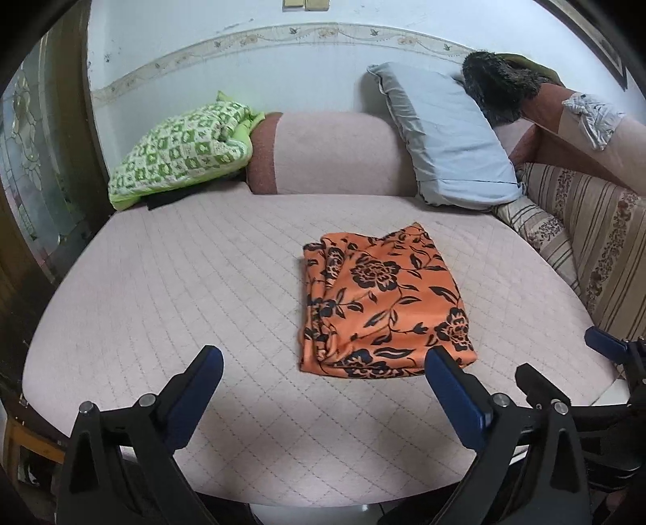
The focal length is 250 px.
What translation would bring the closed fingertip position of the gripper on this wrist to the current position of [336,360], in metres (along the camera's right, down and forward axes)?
(0.018, 0.066, 0.153)

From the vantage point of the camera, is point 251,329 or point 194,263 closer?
point 251,329

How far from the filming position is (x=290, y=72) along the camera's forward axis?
0.686 meters

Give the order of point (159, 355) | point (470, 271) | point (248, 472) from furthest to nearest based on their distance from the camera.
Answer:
point (470, 271)
point (159, 355)
point (248, 472)

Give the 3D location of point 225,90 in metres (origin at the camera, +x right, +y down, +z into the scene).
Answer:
(-0.368, -0.708, 0.705)

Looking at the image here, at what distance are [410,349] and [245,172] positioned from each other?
0.748 m

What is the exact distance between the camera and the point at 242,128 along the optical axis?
66.2 centimetres

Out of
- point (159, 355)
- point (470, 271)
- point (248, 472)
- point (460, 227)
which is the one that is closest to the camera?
point (248, 472)

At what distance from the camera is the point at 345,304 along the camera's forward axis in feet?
1.063

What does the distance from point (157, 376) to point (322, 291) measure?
11.31 inches

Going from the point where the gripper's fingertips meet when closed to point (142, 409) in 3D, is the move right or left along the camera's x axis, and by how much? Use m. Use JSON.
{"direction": "left", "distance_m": 0.060}

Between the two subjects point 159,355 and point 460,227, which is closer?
point 159,355

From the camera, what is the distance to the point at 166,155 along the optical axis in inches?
20.77

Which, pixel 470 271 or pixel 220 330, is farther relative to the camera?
pixel 470 271

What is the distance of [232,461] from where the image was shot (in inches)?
8.69

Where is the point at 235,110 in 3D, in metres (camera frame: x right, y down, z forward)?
(-0.282, -0.542, 0.653)

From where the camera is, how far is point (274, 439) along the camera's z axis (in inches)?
9.74

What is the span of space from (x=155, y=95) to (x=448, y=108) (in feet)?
3.653

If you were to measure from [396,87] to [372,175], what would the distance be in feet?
1.067

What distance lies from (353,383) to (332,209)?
45.1 centimetres

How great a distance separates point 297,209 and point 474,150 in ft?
1.824

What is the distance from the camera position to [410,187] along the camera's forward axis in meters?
0.700

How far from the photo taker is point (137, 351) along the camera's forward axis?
319 mm

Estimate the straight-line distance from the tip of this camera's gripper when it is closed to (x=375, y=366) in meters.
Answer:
0.180

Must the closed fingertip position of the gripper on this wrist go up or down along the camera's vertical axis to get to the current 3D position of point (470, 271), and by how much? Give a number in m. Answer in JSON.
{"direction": "up", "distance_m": 0.044}

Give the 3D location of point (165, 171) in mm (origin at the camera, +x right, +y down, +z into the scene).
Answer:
(-437, -293, 553)

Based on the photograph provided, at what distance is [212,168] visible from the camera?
588mm
